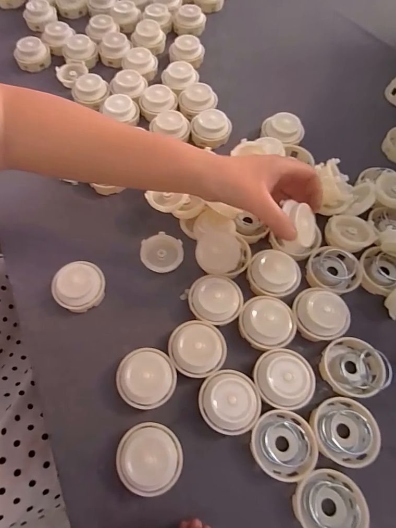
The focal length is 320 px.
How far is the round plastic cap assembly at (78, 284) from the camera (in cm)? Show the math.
Edge pixels: (50, 287), (105, 287)
Real span ≈ 6.9 cm
Apparent span = 105 - 50 = 55 px
Distance = focal length · real span / apparent span = 320 · 6.9 / 55 = 40.1 cm
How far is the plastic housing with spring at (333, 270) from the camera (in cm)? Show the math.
Edge pixels: (305, 271), (361, 272)
Real span ≈ 7.1 cm
Apparent span = √((361 - 305)² + (272 - 271)²) = 56 px
Distance = focal length · real span / apparent span = 320 · 7.1 / 56 = 40.6 cm
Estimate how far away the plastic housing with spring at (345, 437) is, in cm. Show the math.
Edge pixels: (345, 397), (345, 467)
Real span ≈ 7.3 cm
Apparent span = 467 - 397 = 70 px
Distance = focal length · real span / apparent span = 320 · 7.3 / 70 = 33.4 cm
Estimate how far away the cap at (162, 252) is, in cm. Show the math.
Edge pixels: (139, 252), (184, 252)
Real span ≈ 5.9 cm
Apparent span = 184 - 139 = 45 px
Distance = focal length · real span / apparent span = 320 · 5.9 / 45 = 42.0 cm
